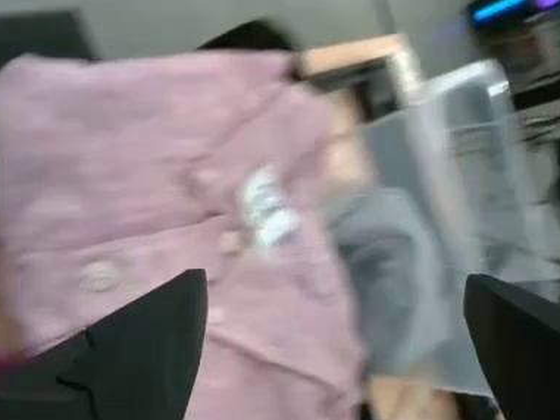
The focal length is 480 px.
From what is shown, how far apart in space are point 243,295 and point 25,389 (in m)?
0.20

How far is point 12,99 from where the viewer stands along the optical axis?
7.73 inches

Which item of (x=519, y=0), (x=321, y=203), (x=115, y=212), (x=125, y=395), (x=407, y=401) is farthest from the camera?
(x=519, y=0)

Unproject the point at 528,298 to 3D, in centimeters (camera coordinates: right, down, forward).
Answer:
(4.6, 1.7, 8.7)

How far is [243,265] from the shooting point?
0.27 metres

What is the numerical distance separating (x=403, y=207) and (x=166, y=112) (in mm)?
180

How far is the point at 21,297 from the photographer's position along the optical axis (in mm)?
202

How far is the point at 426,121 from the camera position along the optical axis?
0.30 meters

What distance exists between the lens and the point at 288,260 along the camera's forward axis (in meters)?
0.30

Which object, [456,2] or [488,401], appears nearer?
[488,401]

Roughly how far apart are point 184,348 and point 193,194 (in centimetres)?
16.0

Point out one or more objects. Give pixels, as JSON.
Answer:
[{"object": "grey cloth", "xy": [387, 276]}]

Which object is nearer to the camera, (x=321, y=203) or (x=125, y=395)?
(x=125, y=395)

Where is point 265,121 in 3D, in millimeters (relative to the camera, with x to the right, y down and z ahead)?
(-9, -54, 291)

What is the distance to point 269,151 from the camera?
0.956ft

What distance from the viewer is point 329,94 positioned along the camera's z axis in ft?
1.53

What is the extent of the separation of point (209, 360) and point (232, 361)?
0.056 ft

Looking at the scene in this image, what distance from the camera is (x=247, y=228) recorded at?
276mm
